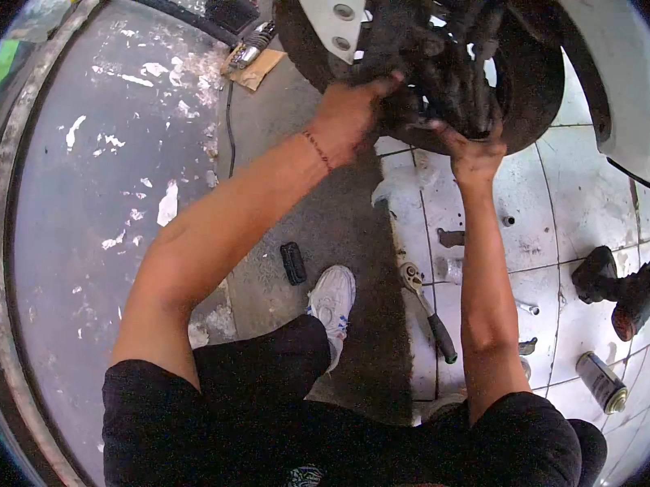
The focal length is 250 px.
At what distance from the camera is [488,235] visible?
28.4cm

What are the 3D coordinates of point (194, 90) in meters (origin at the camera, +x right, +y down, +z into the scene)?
(-0.505, -0.585, 0.733)

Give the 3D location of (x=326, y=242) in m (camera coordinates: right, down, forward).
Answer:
(0.003, -0.003, 0.611)

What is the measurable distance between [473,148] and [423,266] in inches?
11.96

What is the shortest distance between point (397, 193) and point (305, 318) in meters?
0.33

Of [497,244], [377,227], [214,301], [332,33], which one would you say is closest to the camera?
[332,33]

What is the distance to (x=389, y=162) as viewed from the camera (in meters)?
0.54

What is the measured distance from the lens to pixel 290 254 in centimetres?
64.3

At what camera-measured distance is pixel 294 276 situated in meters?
0.65

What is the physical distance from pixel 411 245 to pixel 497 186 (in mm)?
234

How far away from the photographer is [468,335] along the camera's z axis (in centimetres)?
29.5

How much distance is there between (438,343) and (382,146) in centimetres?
46.3

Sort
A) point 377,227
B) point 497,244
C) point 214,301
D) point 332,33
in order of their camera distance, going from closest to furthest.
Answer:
point 332,33 < point 497,244 < point 377,227 < point 214,301

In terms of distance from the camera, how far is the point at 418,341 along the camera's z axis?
505 mm

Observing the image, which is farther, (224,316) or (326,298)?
(224,316)

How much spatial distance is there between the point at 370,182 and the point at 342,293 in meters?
0.26

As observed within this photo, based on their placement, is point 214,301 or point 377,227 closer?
point 377,227

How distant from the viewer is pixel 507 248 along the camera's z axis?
42.0 centimetres

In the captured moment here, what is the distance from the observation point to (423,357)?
0.50 metres

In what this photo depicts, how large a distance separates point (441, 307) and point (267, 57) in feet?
3.16

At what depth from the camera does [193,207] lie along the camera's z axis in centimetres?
21.3

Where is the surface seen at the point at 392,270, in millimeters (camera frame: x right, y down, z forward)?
(148, 60, 540)

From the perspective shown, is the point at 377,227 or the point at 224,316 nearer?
the point at 377,227
